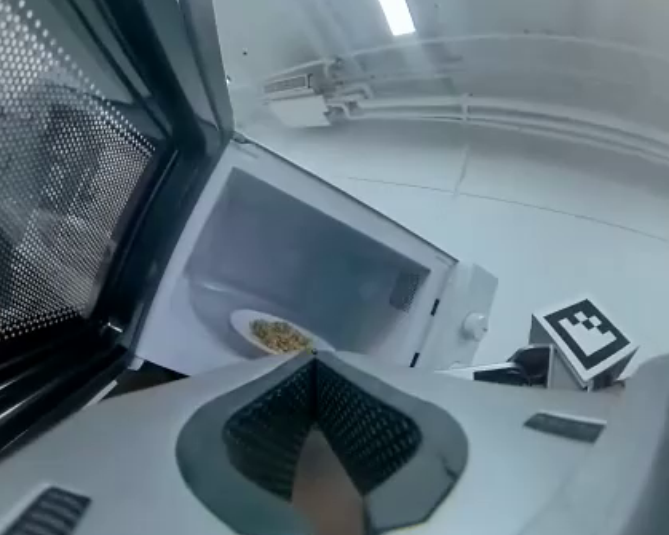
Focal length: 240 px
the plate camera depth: 12.3 inches
